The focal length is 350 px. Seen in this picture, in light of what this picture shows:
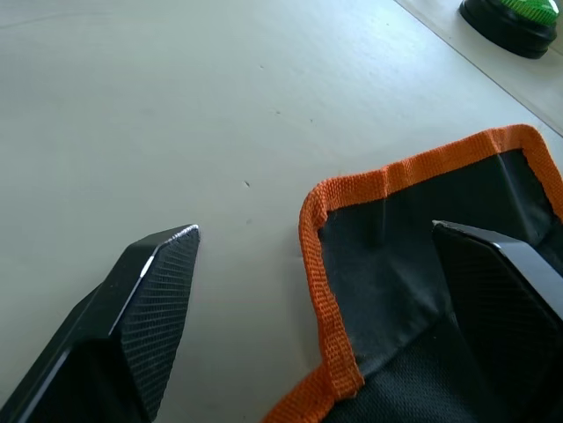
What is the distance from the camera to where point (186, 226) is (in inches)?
3.99

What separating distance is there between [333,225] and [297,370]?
0.046m

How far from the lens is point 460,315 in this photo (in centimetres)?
8.5

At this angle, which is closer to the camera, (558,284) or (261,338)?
(558,284)

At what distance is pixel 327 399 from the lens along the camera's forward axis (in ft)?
0.272

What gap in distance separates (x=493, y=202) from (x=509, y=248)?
0.248 ft

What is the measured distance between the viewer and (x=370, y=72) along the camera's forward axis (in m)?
0.188

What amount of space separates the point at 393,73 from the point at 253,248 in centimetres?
14.4

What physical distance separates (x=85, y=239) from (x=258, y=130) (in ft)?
0.239

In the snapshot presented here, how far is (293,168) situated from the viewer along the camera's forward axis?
12.7 centimetres

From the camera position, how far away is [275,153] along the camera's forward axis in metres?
0.130

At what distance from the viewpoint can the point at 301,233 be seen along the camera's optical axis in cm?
10.5

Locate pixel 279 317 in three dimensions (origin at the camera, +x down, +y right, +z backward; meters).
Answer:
(0.030, 0.000, -0.094)

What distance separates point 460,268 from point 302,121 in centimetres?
8.9

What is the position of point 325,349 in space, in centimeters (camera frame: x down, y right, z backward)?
(3.7, 1.2, -9.0)

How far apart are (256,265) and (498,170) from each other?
0.107 metres

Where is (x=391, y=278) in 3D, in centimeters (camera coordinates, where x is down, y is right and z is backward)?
(2.2, 3.5, -11.0)

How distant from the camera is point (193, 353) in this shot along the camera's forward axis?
3.29 inches

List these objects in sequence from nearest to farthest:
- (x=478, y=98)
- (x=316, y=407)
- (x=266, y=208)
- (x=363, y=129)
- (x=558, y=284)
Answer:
(x=558, y=284), (x=316, y=407), (x=266, y=208), (x=363, y=129), (x=478, y=98)

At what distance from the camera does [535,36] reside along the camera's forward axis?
25.4 cm

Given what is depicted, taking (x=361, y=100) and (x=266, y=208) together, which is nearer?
(x=266, y=208)

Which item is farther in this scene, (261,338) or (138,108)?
(138,108)

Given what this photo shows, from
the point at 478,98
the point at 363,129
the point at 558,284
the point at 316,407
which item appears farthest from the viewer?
the point at 478,98
